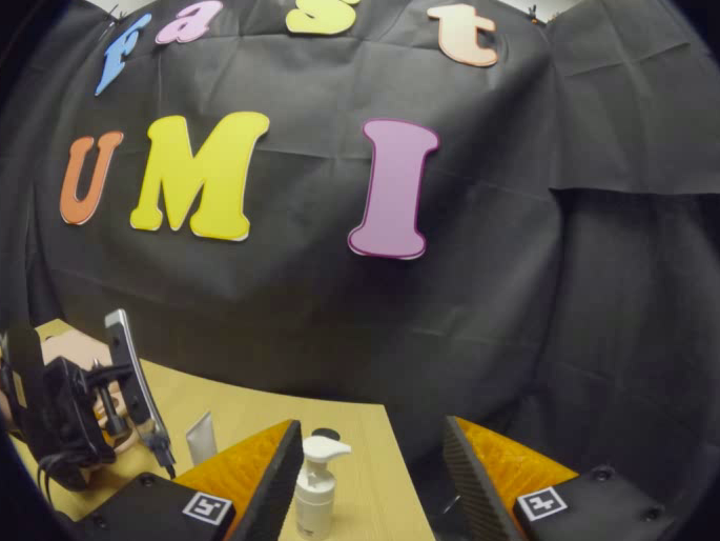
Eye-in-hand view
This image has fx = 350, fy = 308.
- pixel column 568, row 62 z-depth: 27.0 in
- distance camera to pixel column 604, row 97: 23.5 in
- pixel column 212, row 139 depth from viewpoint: 25.3 in
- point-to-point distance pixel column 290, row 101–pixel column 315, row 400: 30.8 in
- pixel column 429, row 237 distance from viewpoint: 27.6 in
